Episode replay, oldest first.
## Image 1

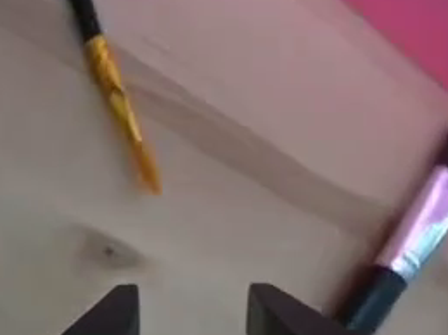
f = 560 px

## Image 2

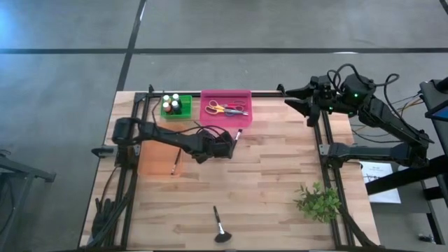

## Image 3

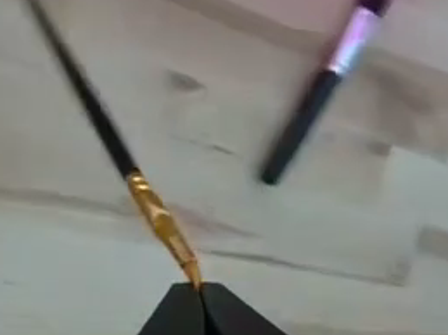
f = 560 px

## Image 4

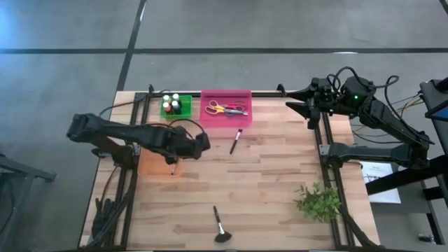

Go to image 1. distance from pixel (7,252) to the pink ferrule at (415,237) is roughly 5.1 in
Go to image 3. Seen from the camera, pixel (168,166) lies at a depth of 11.2 in.
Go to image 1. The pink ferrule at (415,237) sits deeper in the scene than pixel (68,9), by 2.2 in.
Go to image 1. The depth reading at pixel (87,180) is 5.2 in.
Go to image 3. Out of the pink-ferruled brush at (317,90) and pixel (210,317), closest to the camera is pixel (210,317).
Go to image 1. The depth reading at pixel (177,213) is 5.8 in.
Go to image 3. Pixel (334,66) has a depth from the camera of 13.1 in.
